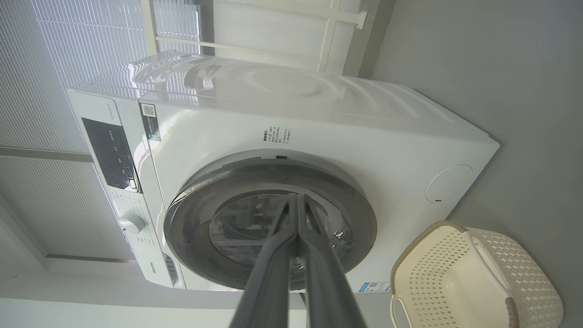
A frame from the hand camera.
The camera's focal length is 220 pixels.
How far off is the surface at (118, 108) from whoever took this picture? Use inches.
13.7 inches
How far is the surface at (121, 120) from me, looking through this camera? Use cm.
35.9 centimetres
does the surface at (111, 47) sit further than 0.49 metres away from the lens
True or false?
true
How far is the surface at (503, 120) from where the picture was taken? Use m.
0.438 metres
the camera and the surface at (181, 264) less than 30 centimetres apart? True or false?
false
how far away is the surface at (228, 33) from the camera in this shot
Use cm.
107.2 centimetres
